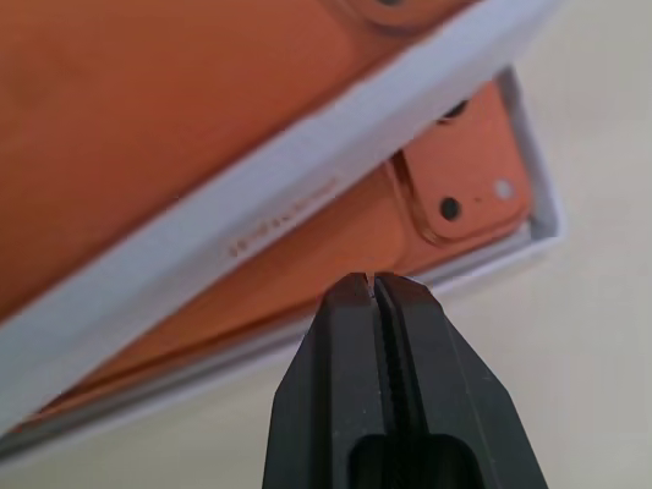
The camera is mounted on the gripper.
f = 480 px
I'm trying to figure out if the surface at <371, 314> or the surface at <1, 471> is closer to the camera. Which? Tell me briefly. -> The surface at <371, 314>, by the look of it.
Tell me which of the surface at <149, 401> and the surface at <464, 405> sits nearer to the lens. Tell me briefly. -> The surface at <464, 405> is nearer.
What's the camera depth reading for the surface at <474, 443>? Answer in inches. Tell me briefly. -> Around 2.3 inches.
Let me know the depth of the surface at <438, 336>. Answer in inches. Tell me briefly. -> The surface at <438, 336> sits about 2.8 inches away.
